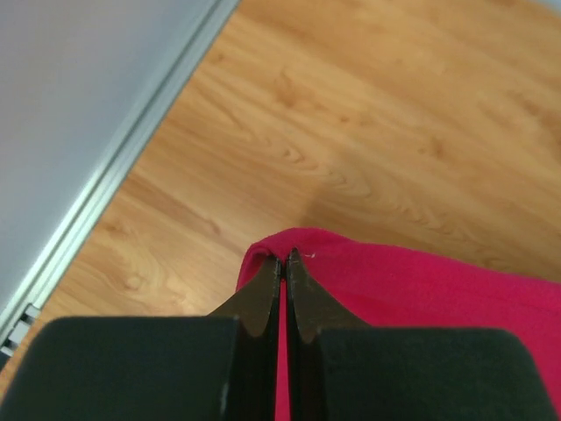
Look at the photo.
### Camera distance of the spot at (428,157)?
Roughly 39.3 centimetres.

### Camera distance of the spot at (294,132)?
Roughly 38.7 centimetres.

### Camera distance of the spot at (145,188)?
Roughly 36.8 centimetres.

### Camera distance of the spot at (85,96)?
Roughly 32.7 centimetres.

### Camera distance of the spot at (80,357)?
Roughly 3.1 centimetres.

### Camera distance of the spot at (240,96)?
Roughly 39.0 centimetres.

